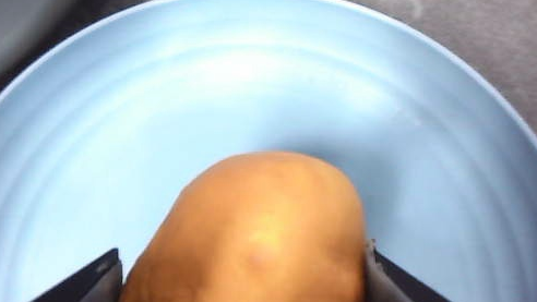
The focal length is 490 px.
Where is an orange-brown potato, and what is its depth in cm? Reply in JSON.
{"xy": [242, 293], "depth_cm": 9.6}
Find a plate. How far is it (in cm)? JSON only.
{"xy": [70, 171], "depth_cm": 17.2}
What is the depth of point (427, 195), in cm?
16.0
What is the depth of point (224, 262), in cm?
9.9
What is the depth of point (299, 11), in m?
0.161
